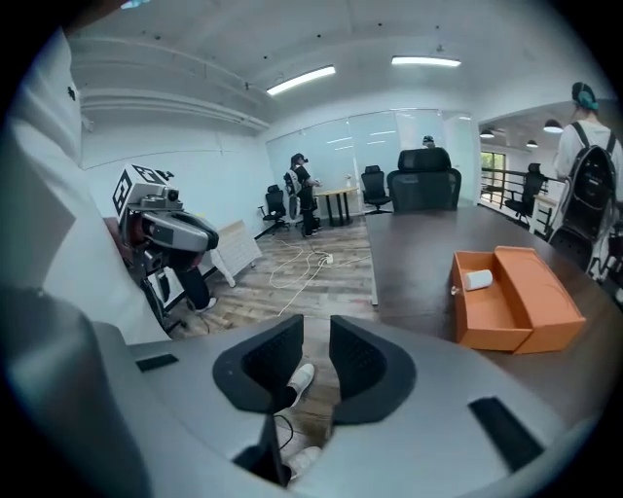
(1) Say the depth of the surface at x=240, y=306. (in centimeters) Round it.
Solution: Close to 150 cm.
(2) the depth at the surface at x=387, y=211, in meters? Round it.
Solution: Roughly 3.22 m.
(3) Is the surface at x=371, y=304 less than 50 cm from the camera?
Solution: No
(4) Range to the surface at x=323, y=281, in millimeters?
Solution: That's 1644 mm.
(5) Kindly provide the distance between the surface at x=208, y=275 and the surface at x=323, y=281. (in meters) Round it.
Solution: Just about 2.06 m.
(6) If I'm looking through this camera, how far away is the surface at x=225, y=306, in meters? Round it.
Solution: The depth is 1.53 m.
